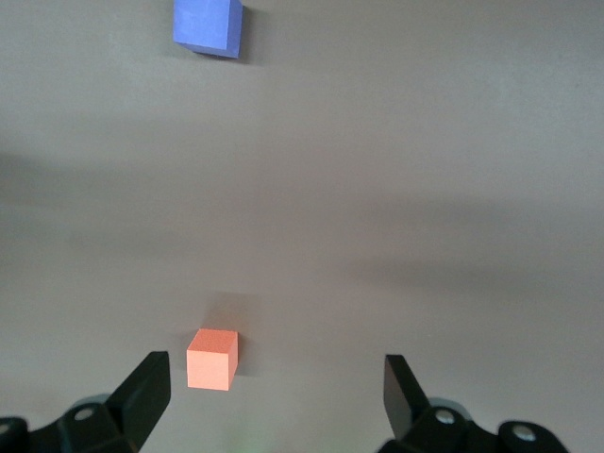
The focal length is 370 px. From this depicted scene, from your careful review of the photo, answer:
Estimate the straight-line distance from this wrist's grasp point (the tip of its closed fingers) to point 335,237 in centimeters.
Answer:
36.0

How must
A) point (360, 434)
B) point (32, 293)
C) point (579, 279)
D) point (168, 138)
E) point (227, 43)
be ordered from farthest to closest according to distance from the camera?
point (360, 434) > point (32, 293) > point (579, 279) > point (168, 138) > point (227, 43)

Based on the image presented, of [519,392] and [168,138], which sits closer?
[168,138]

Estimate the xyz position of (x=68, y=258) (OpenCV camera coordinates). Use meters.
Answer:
(-0.353, 0.045, 0.542)

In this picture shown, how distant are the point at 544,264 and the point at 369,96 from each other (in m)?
0.34

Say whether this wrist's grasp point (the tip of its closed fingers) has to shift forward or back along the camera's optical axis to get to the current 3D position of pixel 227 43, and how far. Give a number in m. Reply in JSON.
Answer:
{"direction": "forward", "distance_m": 0.236}

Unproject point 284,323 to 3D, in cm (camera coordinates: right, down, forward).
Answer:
(-3.0, 14.6, 56.0)

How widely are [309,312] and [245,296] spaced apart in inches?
3.87

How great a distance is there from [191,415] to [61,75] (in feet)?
1.81

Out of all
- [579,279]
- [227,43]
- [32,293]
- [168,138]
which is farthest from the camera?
[32,293]

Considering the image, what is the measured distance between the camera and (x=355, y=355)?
0.57 metres

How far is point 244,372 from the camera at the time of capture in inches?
23.21

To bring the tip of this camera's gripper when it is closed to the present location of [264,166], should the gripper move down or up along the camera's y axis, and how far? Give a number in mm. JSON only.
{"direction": "up", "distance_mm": 142}

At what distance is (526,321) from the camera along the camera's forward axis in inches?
21.40

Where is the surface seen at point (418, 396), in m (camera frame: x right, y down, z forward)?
(0.036, 0.054, 0.115)

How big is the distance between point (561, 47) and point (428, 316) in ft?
1.27

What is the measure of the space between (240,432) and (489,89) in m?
0.65

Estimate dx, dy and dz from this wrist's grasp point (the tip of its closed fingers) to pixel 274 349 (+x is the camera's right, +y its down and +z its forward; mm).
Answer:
(-37, 132, 411)

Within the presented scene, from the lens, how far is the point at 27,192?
0.51 metres

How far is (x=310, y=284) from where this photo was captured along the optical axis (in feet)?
1.77

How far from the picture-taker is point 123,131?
48.5cm

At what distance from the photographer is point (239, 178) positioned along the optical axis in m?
0.50

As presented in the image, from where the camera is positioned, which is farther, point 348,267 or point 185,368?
point 185,368

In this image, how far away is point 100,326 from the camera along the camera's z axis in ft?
1.89

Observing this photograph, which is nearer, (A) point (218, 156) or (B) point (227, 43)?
(B) point (227, 43)

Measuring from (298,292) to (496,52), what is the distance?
407mm

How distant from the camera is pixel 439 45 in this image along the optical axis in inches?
17.36
